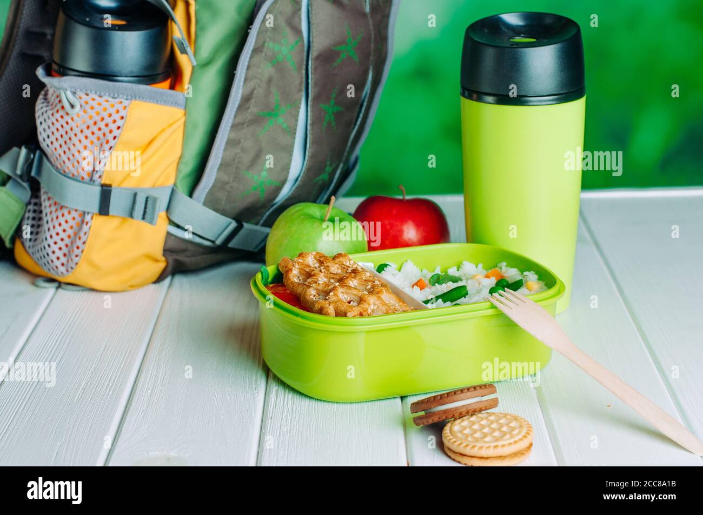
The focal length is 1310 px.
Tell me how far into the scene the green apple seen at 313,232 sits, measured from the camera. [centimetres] Roughly 95.0cm from the viewpoint.
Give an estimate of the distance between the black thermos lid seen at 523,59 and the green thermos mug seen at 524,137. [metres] Just about 0.056m.
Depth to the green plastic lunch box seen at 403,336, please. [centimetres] Roughly 81.9cm from the viewpoint.
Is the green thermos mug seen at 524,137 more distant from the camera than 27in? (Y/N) Y
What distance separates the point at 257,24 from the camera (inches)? Approximately 37.2in.
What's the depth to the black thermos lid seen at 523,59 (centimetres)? Depth: 88.8cm.
